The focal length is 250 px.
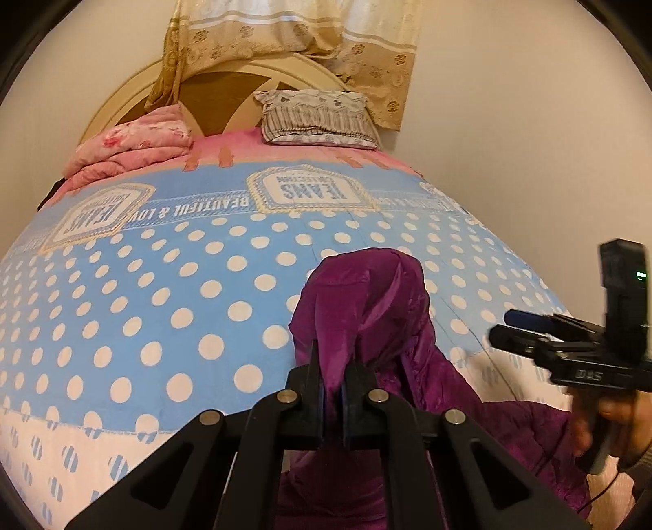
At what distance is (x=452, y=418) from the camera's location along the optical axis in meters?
0.060

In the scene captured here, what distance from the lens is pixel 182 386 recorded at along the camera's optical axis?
206 millimetres

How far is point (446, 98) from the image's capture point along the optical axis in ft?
3.998

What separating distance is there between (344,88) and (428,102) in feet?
1.985

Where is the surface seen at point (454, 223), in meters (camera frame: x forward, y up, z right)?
(0.600, 0.151, 0.336)

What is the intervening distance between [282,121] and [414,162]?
1.017m

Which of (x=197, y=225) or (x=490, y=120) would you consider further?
(x=490, y=120)

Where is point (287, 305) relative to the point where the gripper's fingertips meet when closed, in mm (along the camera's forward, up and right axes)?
(185, 3, -52)

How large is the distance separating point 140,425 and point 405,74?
5.812 ft

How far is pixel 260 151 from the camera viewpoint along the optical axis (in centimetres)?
82.9

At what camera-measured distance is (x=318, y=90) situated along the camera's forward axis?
3.295ft

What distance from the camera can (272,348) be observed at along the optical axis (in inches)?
10.43

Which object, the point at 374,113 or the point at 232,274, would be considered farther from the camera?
the point at 374,113

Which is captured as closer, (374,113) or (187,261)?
(187,261)

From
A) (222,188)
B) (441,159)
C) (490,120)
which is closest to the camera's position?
(222,188)

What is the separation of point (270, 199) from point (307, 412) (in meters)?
0.527

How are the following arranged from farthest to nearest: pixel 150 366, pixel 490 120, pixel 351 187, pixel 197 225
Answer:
pixel 490 120
pixel 351 187
pixel 197 225
pixel 150 366

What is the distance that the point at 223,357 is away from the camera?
0.242 m

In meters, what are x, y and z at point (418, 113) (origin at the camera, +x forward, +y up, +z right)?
(1.290, 1.078, 0.583)

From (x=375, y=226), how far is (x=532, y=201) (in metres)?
1.142

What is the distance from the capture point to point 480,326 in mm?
338

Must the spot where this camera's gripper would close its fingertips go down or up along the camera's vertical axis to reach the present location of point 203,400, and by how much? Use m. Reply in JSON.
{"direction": "down", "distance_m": 0.083}

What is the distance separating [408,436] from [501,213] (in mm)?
1575

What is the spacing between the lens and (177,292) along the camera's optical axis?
0.295m

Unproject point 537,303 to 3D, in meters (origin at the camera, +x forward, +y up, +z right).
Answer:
(0.404, -0.052, 0.455)

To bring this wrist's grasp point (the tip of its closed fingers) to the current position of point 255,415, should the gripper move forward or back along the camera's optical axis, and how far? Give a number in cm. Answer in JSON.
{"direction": "back", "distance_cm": 6.8}

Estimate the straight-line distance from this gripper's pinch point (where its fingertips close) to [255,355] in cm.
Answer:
15.3
